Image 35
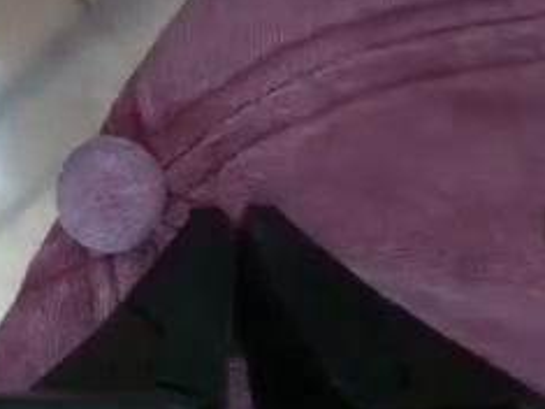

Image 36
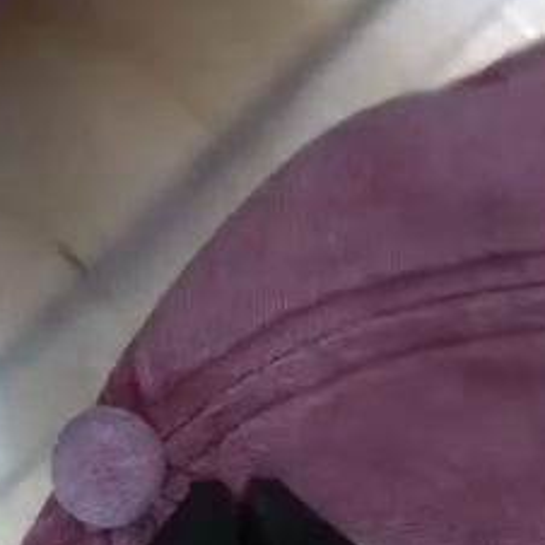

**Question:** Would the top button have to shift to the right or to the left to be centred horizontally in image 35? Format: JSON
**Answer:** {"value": "right"}

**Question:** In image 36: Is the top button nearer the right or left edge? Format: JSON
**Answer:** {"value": "left"}

